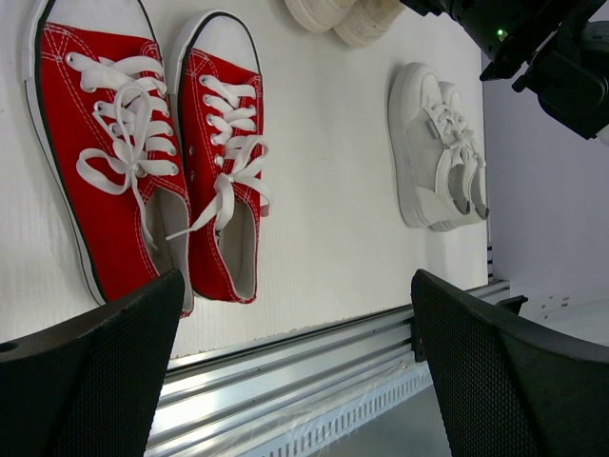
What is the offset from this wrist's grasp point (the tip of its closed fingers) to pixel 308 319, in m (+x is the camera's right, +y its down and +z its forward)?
(0.007, 0.083, 0.276)

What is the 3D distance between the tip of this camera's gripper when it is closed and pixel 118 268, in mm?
159

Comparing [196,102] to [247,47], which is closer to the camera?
[196,102]

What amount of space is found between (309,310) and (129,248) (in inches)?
8.99

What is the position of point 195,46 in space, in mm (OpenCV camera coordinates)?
(-87, -146, 294)

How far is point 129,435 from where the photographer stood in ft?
0.34

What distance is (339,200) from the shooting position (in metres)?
0.46

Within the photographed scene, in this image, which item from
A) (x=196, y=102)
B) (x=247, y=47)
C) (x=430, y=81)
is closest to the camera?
(x=196, y=102)

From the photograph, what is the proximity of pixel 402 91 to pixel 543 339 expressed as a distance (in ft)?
1.66

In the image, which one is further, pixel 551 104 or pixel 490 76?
pixel 490 76

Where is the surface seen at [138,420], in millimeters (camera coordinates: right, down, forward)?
(-49, 55, 107)

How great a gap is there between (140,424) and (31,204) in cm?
21.2

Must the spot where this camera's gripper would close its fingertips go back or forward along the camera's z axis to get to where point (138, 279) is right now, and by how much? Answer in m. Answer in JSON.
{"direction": "forward", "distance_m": 0.102}

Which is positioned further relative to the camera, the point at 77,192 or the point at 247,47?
the point at 247,47

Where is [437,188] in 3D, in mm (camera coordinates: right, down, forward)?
(181, -59, 513)

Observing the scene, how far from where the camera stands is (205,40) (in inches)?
11.69

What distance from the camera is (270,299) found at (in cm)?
38.9

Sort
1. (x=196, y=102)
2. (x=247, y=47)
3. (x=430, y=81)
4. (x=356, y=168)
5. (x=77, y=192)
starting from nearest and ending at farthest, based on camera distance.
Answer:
(x=77, y=192), (x=196, y=102), (x=247, y=47), (x=356, y=168), (x=430, y=81)

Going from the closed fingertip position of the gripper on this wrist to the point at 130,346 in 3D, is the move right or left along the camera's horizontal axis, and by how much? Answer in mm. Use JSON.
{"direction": "left", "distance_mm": 45}

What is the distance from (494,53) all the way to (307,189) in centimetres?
22.0

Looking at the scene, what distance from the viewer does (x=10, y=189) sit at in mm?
245

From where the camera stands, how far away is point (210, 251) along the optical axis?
273 mm

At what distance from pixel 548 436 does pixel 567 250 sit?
0.85 meters

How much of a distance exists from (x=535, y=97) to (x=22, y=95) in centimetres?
89.4

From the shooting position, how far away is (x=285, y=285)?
403 millimetres

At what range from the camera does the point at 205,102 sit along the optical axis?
0.949 ft

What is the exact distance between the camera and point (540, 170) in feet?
2.60
